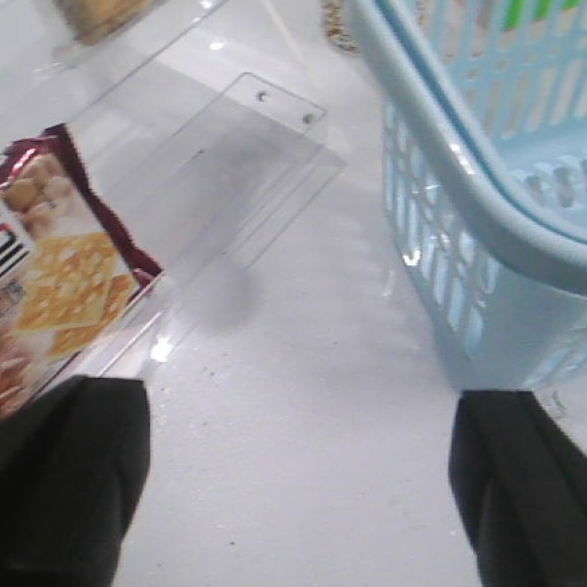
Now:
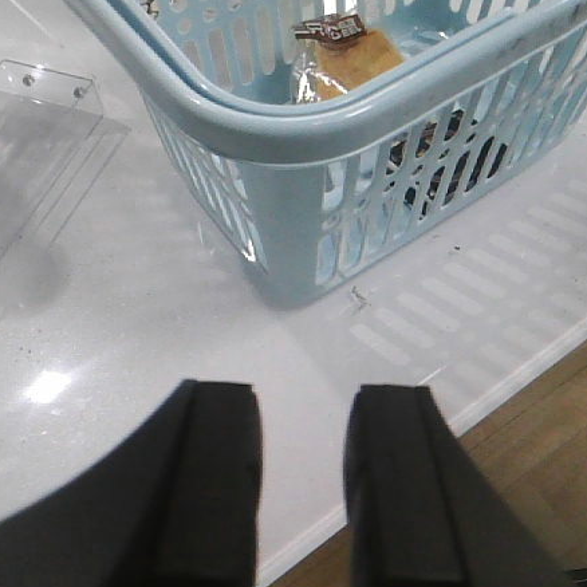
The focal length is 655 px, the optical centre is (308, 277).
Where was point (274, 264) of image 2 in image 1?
[484, 357]
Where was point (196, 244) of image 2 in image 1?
[390, 303]
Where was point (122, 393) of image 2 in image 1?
[295, 442]
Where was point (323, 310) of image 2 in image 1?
hidden
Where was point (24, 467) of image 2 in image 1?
[190, 492]
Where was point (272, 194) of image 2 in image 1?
[527, 304]
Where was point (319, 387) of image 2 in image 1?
hidden
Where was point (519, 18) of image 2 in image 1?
out of view
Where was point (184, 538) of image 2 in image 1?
on the gripper
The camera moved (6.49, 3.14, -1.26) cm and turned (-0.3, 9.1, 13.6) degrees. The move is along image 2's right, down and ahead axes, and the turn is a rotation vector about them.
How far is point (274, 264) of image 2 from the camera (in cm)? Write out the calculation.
Match in image 1: (484, 357)
Lens distortion: small
Corrected for the turn = (484, 357) rotated by (0.3, -9.1, -13.6) degrees = (390, 321)
Shift in x = 390 − 274 = 116 px
Pixels from centre = 390 − 308 = 82 px
Depth = (focal length × move right − pixels from centre × move ahead) / shift = (655 × 6.49 − 82 × (-1.26)) / 116 = (4250.95 − (-103.32)) / 116 = 4354.27 / 116 = 37.5 cm
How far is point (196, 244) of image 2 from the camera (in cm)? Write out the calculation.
Match in image 1: (390, 303)
Lens distortion: small
Corrected for the turn = (390, 303) rotated by (0.3, -9.1, -13.6) degrees = (290, 292)
Shift in x = 290 − 196 = 94 px
Pixels from centre = 290 − 308 = -18 px
Depth = (focal length × move right − pixels from centre × move ahead) / shift = (655 × 6.49 − (-18) × (-1.26)) / 94 = (4250.95 − 22.68) / 94 = 4228.27 / 94 = 45.0 cm
